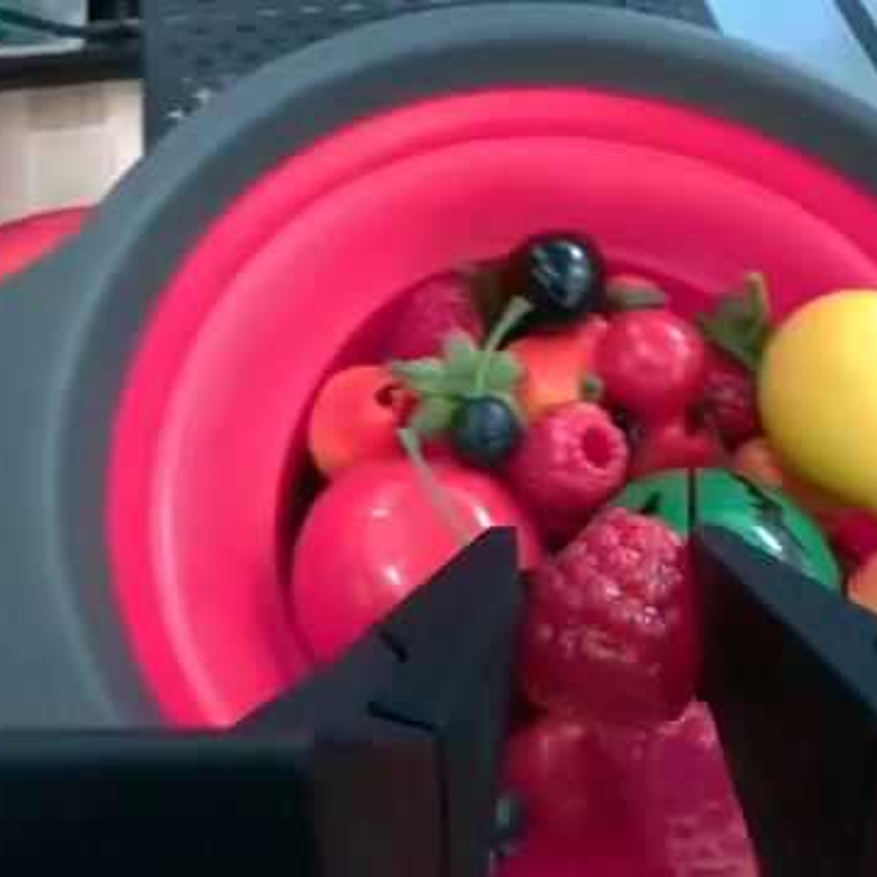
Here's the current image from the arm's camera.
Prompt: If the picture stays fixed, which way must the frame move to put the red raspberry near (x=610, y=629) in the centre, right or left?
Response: Right.

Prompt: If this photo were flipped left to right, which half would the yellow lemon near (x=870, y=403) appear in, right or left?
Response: Left.

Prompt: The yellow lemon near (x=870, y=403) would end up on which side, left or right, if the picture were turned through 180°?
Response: Left.

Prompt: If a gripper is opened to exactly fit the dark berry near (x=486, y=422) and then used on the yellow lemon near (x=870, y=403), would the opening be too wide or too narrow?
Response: Too narrow.

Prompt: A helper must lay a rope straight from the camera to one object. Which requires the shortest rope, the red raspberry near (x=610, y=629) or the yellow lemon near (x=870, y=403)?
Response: The red raspberry.

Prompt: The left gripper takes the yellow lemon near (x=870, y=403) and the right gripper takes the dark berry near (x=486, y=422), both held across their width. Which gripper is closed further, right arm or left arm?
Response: Right arm.

